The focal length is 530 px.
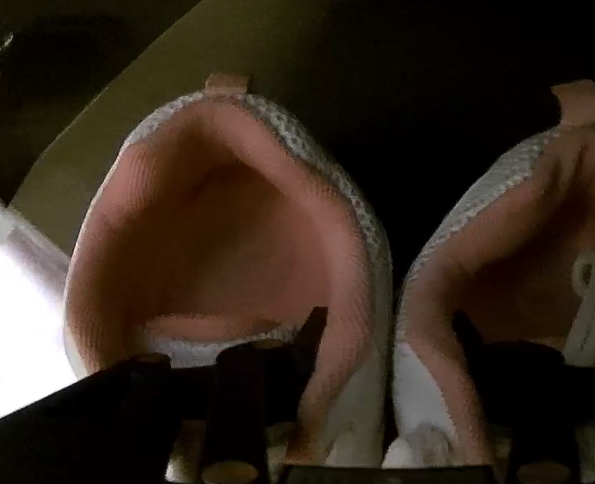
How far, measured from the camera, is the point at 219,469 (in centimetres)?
6.4

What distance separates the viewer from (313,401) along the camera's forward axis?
9.7 centimetres

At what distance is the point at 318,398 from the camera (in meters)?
0.10

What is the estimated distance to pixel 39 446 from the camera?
0.07 meters
